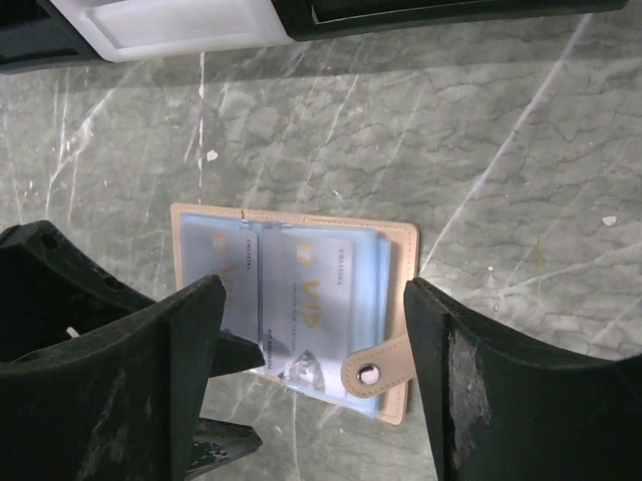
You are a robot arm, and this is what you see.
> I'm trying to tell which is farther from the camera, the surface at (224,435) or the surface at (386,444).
Between the surface at (224,435) and the surface at (386,444), the object deeper in the scene is the surface at (386,444).
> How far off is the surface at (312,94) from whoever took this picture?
The camera's distance to the surface at (312,94) comes out to 19.9cm.
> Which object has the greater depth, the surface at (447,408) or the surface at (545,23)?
Between the surface at (447,408) and the surface at (545,23), the object deeper in the scene is the surface at (545,23).
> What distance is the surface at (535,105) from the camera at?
The camera is separated from the surface at (535,105) by 15.6cm.
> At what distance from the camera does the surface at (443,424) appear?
The camera's distance to the surface at (443,424) comes out to 10.4cm.
